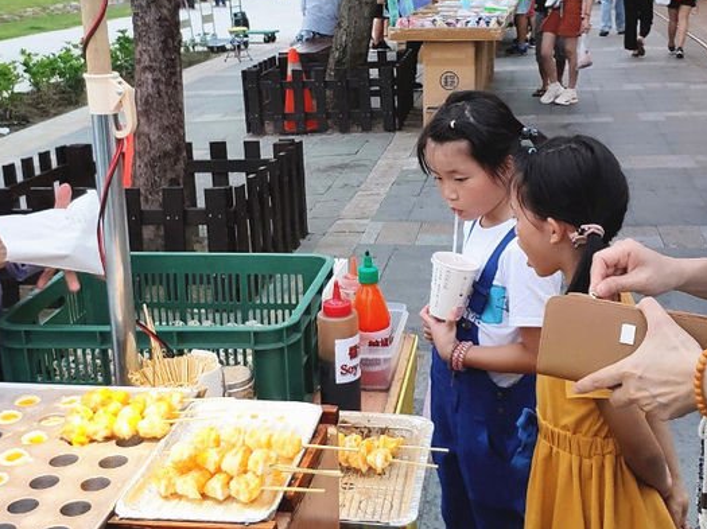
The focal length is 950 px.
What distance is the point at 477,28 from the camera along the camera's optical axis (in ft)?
29.9

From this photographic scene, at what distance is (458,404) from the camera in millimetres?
2575

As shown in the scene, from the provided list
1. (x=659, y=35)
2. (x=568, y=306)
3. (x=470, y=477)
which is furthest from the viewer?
(x=659, y=35)

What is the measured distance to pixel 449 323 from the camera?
97.0 inches

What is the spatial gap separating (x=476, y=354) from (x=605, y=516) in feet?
1.66

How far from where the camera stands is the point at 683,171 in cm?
780

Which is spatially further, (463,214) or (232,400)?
(463,214)

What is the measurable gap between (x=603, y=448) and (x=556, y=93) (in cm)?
949

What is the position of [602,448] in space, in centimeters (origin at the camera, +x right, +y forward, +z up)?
(55, 212, -40)

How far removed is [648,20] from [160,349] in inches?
551

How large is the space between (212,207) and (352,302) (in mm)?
2776

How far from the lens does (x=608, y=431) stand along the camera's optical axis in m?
2.10

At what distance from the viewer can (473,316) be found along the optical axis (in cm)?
253

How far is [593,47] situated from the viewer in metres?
16.3

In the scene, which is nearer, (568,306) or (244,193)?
(568,306)

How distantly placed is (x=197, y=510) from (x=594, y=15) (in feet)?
73.6

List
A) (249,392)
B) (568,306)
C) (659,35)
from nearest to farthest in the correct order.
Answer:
1. (568,306)
2. (249,392)
3. (659,35)

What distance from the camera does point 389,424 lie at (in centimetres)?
221

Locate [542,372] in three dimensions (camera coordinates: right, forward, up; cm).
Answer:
(33, 169, -19)

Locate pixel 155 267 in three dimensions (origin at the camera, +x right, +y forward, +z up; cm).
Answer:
(-56, 273, -1)

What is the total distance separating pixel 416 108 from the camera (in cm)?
1149

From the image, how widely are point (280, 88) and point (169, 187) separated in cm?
543
